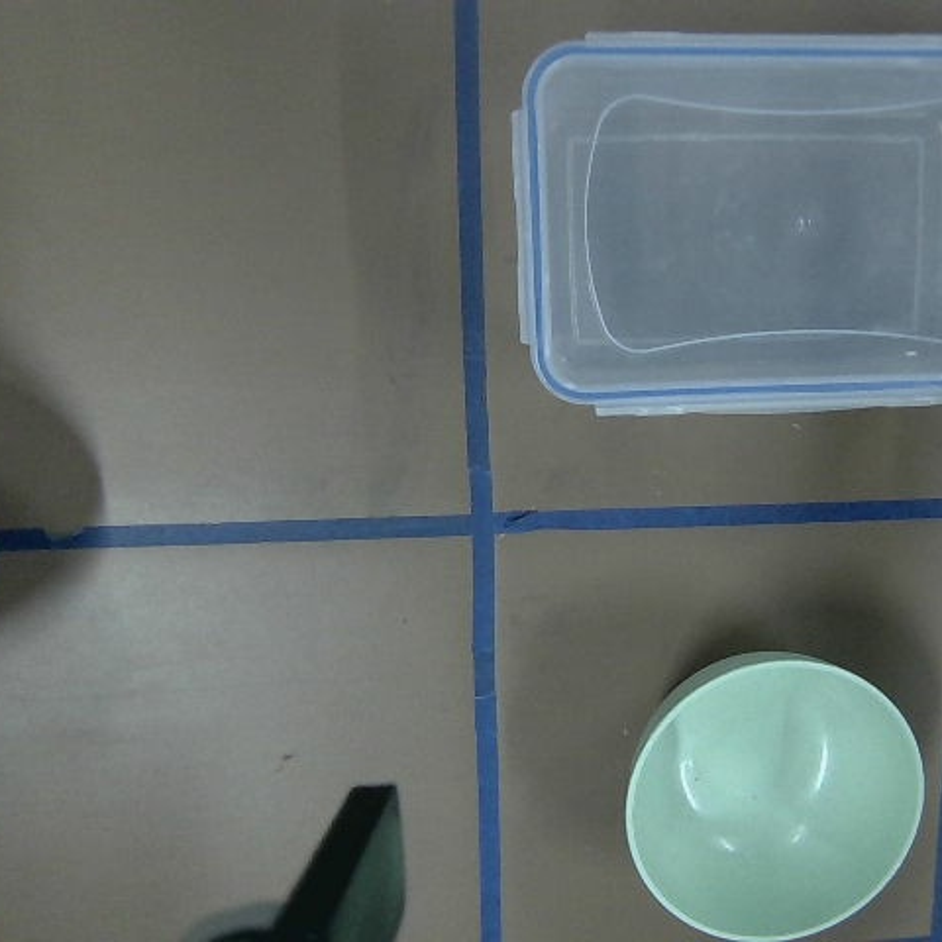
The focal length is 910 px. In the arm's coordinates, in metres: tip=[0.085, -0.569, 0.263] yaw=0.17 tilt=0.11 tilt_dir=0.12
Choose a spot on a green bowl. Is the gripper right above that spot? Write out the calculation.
Green bowl: at (778, 776)
Spot straight below the gripper: (567, 529)
Gap right in the picture ≈ 0.101 m
Gap up in the picture ≈ -0.131 m
Picture right, in the arm's axes = (cos(yaw), sin(yaw)) = (cos(0.17), sin(0.17)) = (0.986, 0.169)
Picture up, in the arm's axes = (-sin(yaw), cos(yaw)) = (-0.169, 0.986)
Move = gap right × picture right + gap up × picture up = 0.101 × (0.986, 0.169) + (-0.131) × (-0.169, 0.986) = (0.122, -0.112) m
Target = tip + move = (0.085, -0.569) + (0.122, -0.112) = (0.207, -0.681) m
Distance to move = √(0.122² + (-0.112)²) = 0.166 m
Lined up (within 0.02 m)? 0.166 ≥ 0.02, so no
